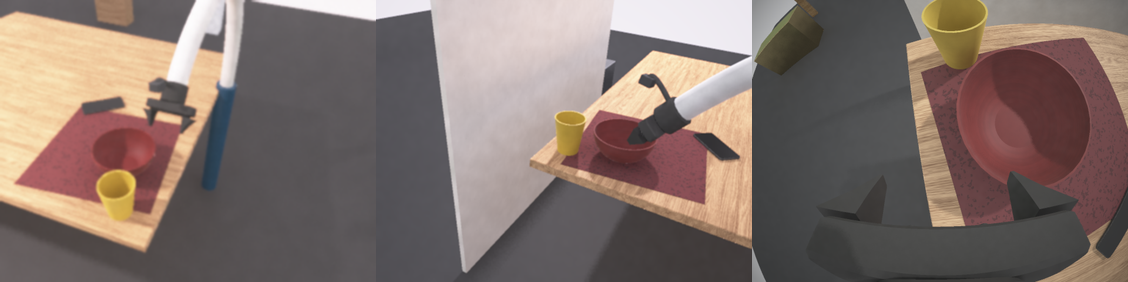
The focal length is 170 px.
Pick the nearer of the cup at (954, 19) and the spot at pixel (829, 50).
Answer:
the cup at (954, 19)
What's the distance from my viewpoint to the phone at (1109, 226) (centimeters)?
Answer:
~17.8 cm
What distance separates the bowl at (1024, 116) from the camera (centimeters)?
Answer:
~24.7 cm
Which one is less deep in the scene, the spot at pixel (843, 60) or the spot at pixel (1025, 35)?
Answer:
the spot at pixel (1025, 35)
